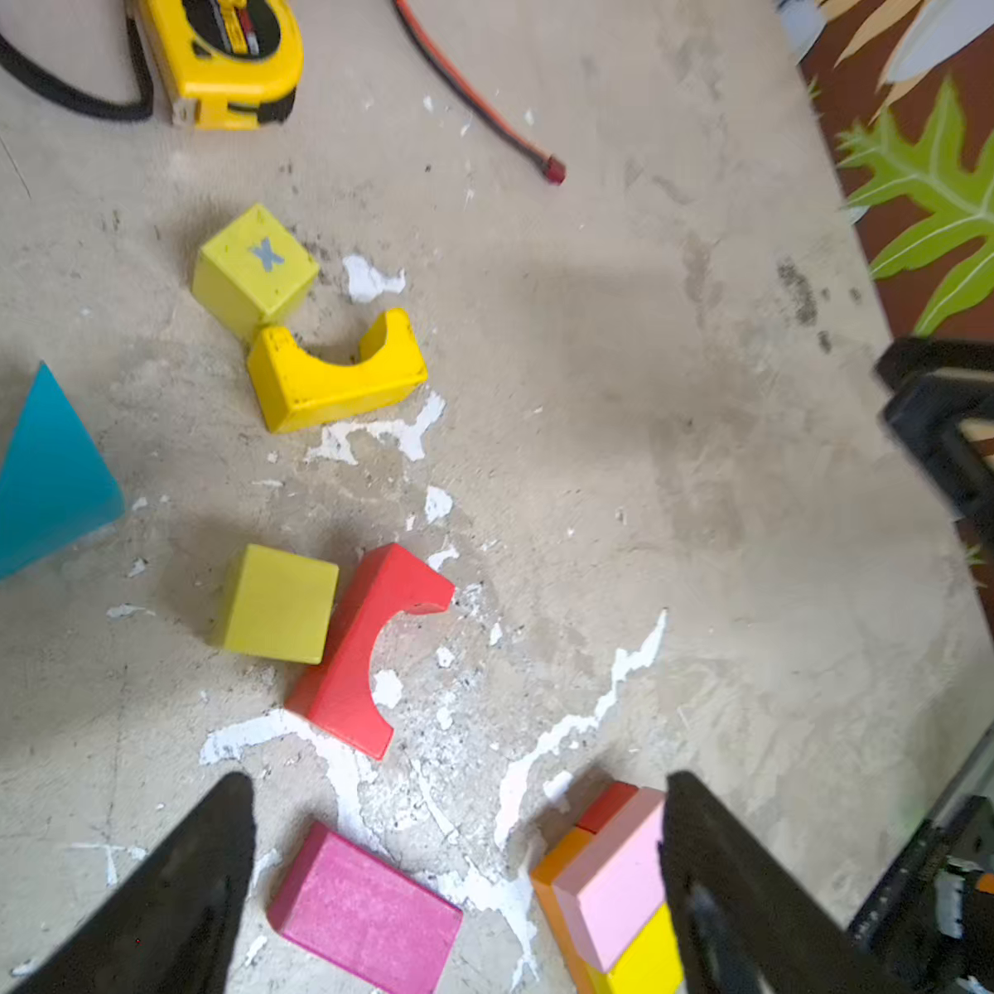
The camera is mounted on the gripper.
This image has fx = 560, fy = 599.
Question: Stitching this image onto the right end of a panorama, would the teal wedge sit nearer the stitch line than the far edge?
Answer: Yes.

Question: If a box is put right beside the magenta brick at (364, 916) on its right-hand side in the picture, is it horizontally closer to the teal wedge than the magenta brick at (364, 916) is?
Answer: No.

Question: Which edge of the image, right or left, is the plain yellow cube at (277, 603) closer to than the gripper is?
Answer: Left.

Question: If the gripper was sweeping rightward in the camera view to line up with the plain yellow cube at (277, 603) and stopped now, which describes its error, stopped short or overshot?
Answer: Overshot.

